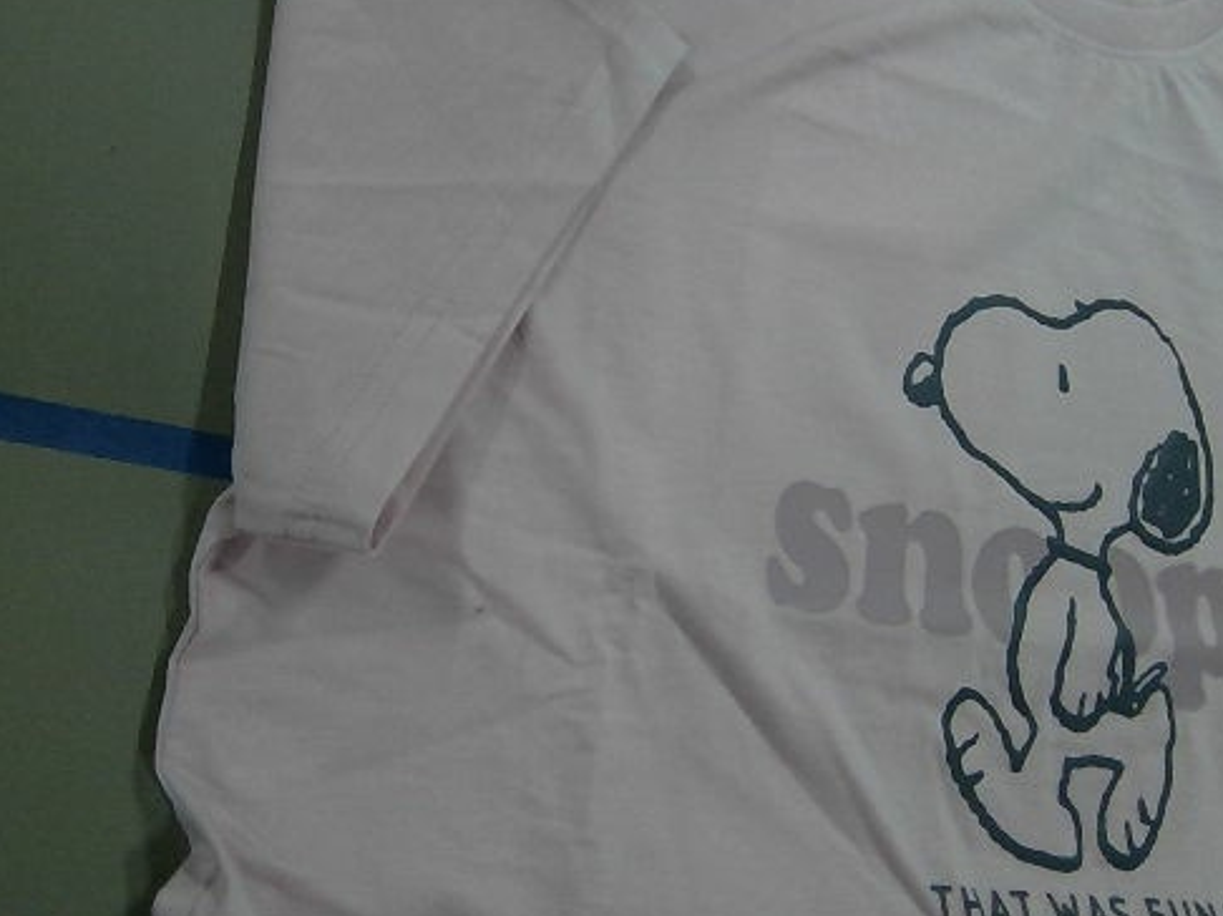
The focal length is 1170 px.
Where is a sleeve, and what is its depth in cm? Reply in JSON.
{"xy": [466, 76], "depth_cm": 30.8}
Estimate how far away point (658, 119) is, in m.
0.327
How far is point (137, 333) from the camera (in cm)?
26.7
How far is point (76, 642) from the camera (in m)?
0.251
